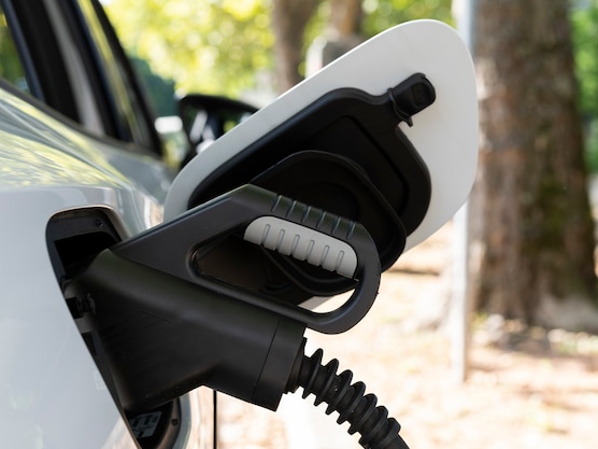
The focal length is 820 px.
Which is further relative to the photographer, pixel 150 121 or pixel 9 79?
pixel 150 121

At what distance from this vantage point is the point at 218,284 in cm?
115

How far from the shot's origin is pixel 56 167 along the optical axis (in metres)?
1.16

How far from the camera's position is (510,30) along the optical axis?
19.7 feet

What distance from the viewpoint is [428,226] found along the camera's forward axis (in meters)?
1.68

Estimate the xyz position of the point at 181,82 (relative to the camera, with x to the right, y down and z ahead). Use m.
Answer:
(-4.22, -5.09, 29.46)

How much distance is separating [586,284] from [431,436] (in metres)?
2.57

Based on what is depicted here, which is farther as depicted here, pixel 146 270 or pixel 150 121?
pixel 150 121

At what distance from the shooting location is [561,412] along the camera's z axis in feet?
15.1

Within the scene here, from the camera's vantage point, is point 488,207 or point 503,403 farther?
point 488,207

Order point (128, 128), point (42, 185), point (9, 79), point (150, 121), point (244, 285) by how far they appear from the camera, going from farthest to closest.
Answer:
1. point (150, 121)
2. point (128, 128)
3. point (9, 79)
4. point (244, 285)
5. point (42, 185)

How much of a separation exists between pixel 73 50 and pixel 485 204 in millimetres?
3797

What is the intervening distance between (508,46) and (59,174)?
212 inches

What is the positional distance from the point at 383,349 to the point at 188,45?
22.3 m

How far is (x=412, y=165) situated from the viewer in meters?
1.54

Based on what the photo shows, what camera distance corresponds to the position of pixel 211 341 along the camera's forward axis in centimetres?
112

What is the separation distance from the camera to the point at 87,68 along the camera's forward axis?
3.28 metres

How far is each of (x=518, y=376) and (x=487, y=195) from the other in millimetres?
1468

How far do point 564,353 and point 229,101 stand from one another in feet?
10.5

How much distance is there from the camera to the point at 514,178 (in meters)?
6.08

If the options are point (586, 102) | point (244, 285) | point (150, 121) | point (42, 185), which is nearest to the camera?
point (42, 185)

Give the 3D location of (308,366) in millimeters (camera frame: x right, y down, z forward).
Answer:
(13, 207, 1199)

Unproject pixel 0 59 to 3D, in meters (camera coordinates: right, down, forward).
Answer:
(-0.87, -0.48, 2.40)
